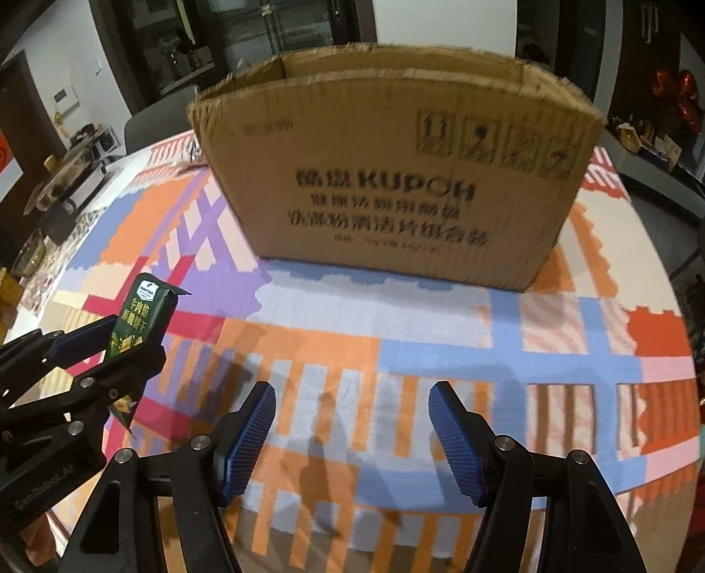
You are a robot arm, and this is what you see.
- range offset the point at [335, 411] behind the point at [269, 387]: 61 mm
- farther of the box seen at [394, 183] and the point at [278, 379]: the point at [278, 379]
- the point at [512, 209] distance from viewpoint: 138 mm
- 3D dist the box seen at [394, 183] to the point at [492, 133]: 61 mm
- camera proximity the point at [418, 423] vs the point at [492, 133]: the point at [492, 133]
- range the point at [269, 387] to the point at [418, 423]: 99 mm
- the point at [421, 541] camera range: 113 mm
